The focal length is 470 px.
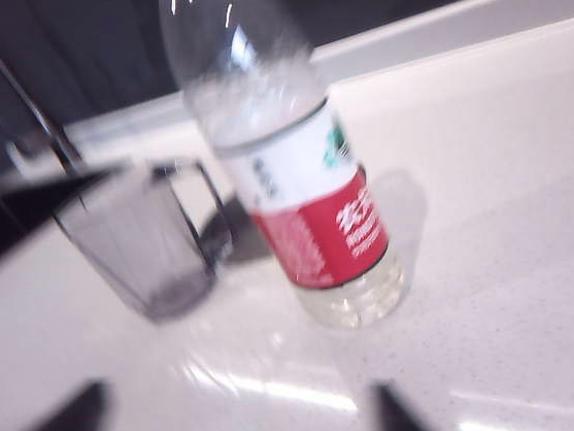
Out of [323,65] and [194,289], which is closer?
[194,289]

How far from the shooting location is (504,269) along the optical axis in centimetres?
26.4

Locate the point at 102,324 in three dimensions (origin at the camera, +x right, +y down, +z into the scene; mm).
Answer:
(-149, 88, 380)

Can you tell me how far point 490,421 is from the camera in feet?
0.646

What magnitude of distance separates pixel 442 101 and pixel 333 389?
354mm

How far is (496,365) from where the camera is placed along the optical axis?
0.712ft

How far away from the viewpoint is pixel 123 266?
0.320 metres

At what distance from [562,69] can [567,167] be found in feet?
0.575

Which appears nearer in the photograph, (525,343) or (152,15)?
(525,343)

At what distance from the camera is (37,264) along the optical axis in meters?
0.555

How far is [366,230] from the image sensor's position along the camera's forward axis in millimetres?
232

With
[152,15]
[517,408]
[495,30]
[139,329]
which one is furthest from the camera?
[152,15]

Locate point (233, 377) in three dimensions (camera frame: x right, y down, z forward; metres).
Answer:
(-0.031, 0.094, 0.273)

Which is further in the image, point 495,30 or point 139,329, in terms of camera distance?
point 495,30

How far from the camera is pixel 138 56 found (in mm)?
835

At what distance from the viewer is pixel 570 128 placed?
0.355 m

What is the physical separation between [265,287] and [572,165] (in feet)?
0.741

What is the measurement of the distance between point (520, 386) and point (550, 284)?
0.214 ft

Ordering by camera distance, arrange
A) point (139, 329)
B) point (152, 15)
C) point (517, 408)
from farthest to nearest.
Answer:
point (152, 15)
point (139, 329)
point (517, 408)

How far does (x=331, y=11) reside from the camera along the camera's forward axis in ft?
2.083

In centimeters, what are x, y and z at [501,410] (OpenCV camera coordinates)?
(9.0, 8.2, 19.8)

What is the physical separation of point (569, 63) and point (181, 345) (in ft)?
1.407

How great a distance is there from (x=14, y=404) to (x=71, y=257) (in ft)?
0.743
